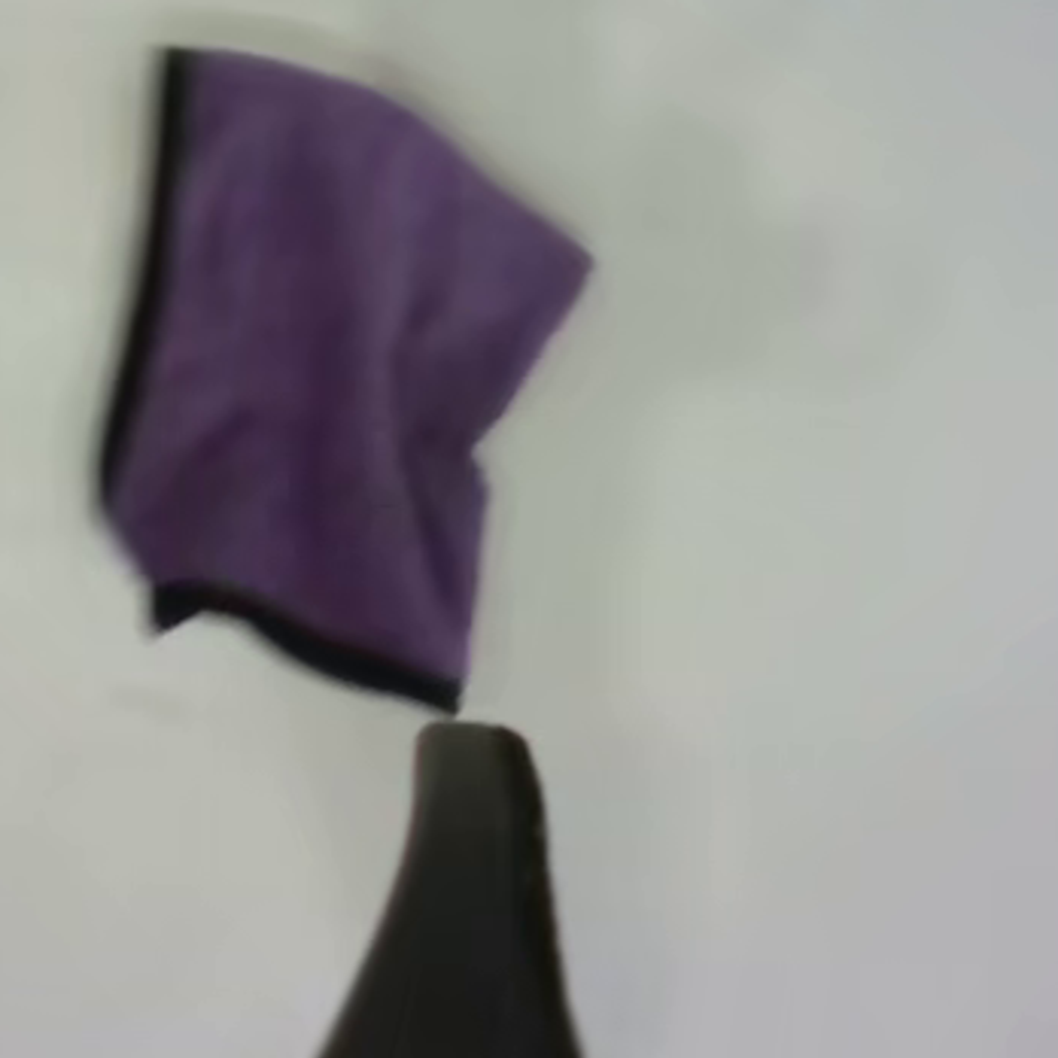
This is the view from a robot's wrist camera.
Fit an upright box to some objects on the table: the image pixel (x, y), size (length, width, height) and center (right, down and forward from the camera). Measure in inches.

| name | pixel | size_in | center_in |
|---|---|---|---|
| purple cloth | [335, 308] | [5.1, 3.8, 0.8] | [-1.8, -1.3, 16.1] |

